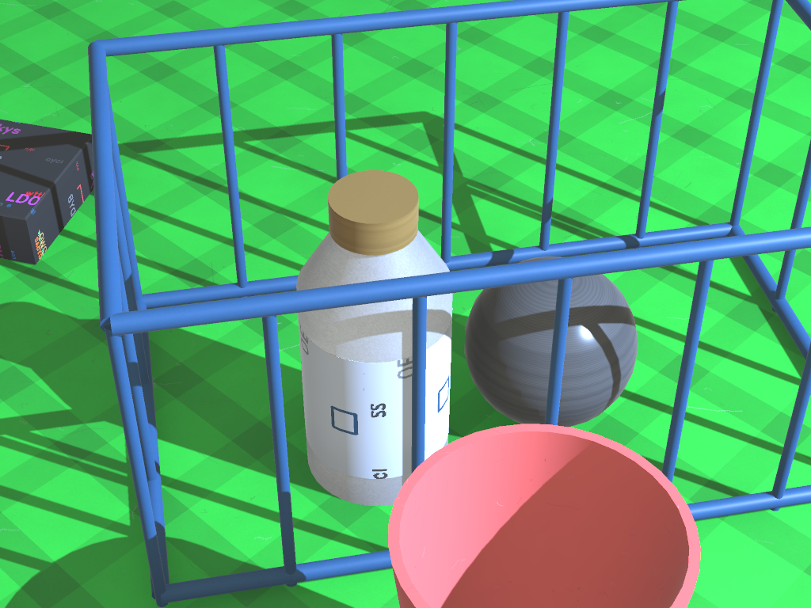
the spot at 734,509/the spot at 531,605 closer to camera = the spot at 531,605
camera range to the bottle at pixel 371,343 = 18.2 inches
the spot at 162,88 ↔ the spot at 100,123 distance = 10.7 inches
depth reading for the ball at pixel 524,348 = 19.8 inches
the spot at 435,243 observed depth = 25.0 inches
